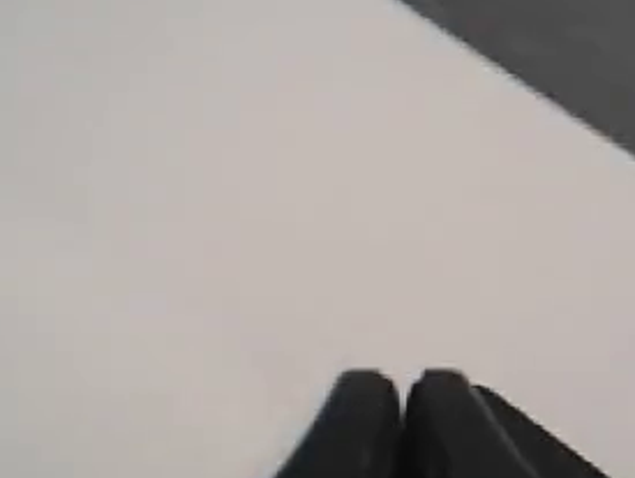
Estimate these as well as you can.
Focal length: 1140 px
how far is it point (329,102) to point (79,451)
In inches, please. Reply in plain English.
Between point (329,102) and point (79,451), the distance is 8.8 in.
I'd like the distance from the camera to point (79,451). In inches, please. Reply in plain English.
The distance between the camera and point (79,451) comes out to 16.9 in.
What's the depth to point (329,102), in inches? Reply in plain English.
Point (329,102) is at a depth of 22.4 in.
